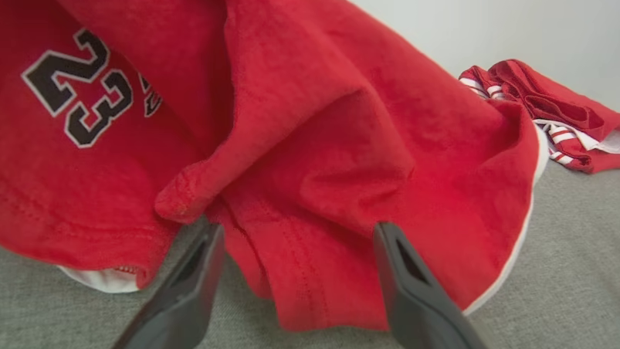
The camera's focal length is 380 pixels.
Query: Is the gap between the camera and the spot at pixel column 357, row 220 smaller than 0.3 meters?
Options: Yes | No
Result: Yes
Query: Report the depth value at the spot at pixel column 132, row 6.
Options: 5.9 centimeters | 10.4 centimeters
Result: 10.4 centimeters
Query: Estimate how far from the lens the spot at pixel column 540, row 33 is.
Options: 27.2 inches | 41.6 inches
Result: 27.2 inches
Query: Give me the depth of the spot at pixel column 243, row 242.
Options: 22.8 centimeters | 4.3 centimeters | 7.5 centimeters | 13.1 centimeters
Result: 13.1 centimeters
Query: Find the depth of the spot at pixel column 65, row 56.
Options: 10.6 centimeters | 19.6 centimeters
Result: 10.6 centimeters
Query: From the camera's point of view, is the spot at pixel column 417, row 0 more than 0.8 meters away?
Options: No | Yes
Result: No
